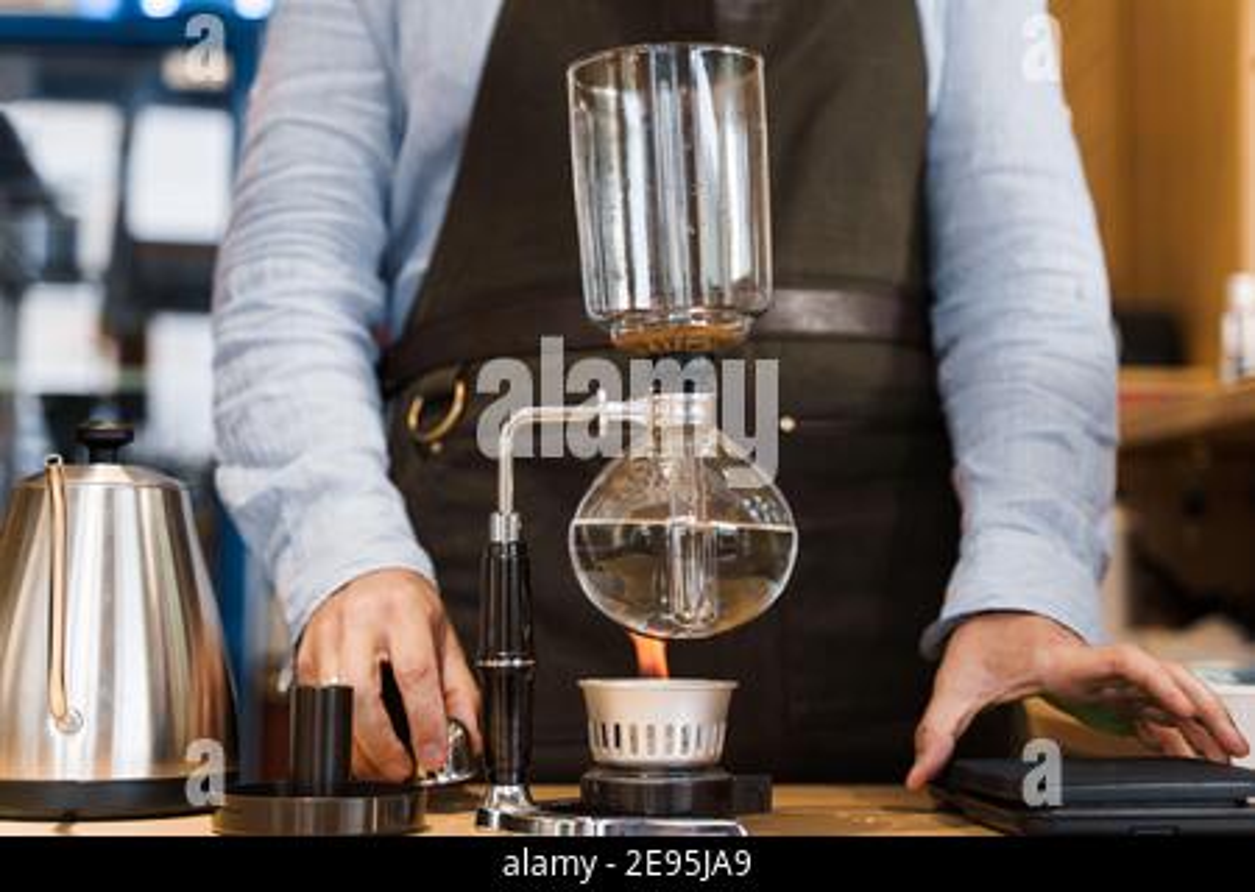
**What's the distance between the apron buckle at (442,425) and the siphon coffee maker at (673,464)? Tell me briefly.**
Roughly 0.39 meters.

**What's nearer the camera in this picture, the siphon coffee maker at (673,464) or the apron buckle at (442,425)? Tell me briefly.**
The siphon coffee maker, it seems.

**What's the z-distance of the upper glass chamber of siphon at (673,193) from the camera? Tell me briefly.**
The camera is 1.28 meters from the upper glass chamber of siphon at (673,193).

